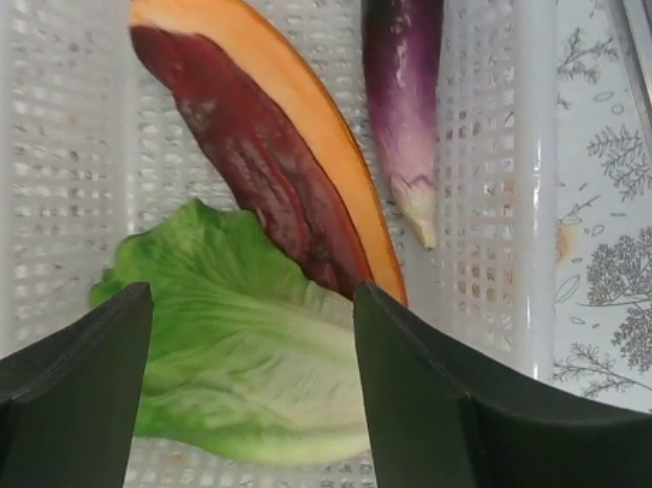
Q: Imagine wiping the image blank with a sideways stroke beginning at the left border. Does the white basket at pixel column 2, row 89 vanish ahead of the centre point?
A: yes
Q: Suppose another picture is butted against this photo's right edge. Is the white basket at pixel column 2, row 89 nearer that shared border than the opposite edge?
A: no
